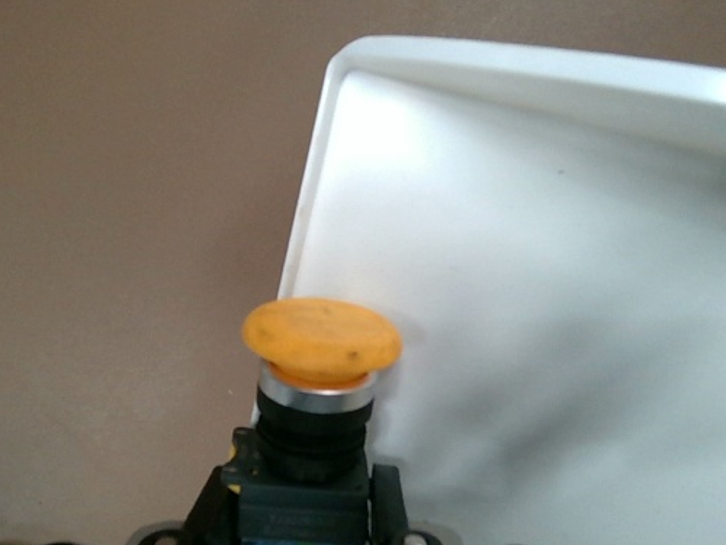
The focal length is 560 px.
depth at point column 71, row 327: 16.6 inches
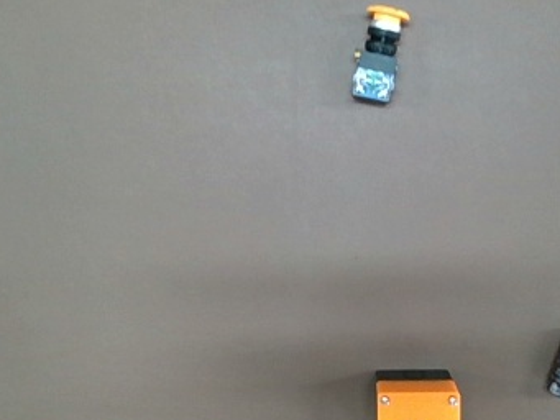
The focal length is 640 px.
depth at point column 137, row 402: 25.2 inches
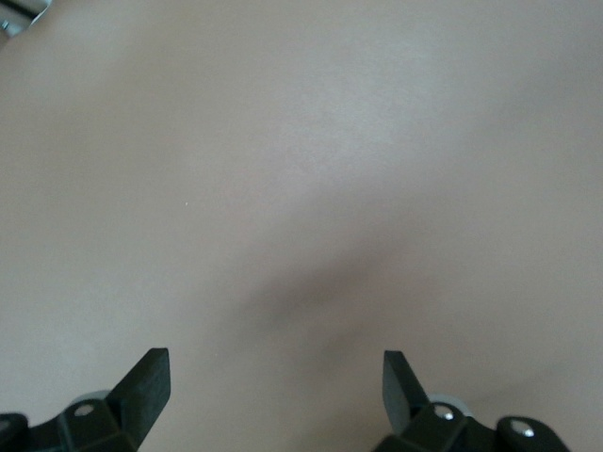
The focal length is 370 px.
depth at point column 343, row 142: 13.8 inches
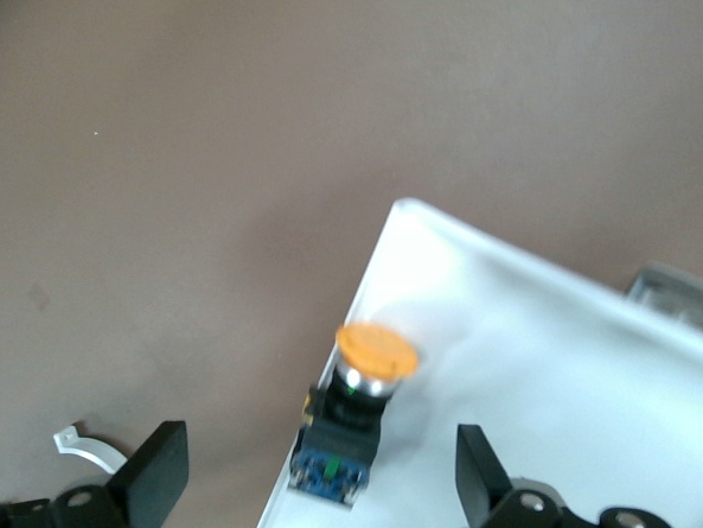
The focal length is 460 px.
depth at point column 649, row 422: 8.6 inches
